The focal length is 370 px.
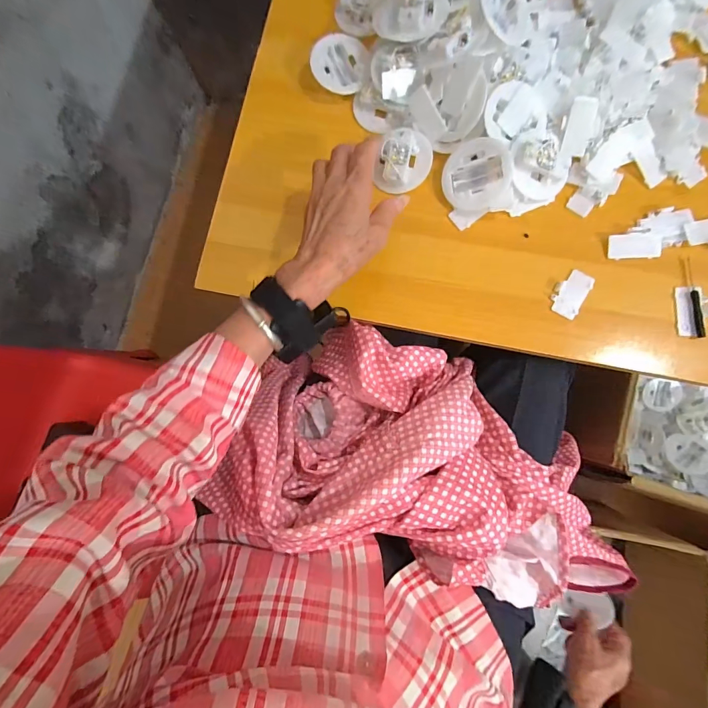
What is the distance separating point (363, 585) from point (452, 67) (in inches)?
18.97

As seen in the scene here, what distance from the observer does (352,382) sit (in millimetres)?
374

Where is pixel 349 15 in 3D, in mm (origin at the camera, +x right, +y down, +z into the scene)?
(-5, -386, 428)

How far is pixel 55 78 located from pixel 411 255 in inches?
28.70

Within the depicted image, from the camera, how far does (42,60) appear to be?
624 millimetres

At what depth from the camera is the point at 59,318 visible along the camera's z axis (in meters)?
0.78

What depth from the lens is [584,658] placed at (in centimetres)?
42.7

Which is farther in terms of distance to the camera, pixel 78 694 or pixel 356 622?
pixel 356 622

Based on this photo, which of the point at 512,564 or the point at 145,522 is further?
the point at 512,564

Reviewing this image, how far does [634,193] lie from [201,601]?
1.812 ft

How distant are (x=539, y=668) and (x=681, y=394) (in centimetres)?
56.4

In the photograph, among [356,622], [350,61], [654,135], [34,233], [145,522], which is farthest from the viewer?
[34,233]

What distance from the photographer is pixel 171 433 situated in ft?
0.88

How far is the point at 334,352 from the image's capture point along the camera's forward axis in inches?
16.31

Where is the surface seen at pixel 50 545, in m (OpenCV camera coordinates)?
(-0.155, 0.098, 0.192)

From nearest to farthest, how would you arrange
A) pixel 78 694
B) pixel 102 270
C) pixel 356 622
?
1. pixel 78 694
2. pixel 356 622
3. pixel 102 270

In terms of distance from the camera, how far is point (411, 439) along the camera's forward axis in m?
0.33

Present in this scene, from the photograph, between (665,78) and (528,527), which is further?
(665,78)

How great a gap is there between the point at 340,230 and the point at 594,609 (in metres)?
0.58

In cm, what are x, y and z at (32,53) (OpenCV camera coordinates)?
(-52.1, -48.8, 60.8)

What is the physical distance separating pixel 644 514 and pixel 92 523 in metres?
0.99

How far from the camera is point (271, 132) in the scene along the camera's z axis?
427 millimetres

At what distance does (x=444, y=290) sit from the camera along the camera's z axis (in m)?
0.41
